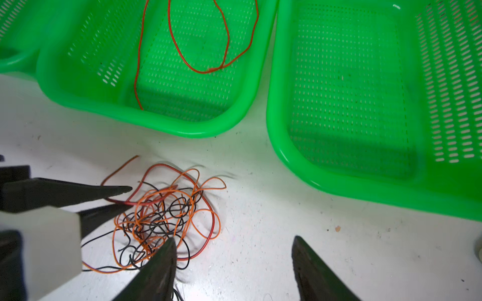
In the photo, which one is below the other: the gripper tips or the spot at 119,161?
the gripper tips

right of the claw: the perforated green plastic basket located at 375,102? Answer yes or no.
yes

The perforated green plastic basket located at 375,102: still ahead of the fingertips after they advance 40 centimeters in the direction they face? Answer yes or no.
no

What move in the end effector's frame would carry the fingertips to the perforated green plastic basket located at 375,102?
right by 22.3 centimeters; up by 3.2 centimeters; forward by 19.6 centimeters

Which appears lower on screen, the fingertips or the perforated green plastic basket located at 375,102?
the fingertips

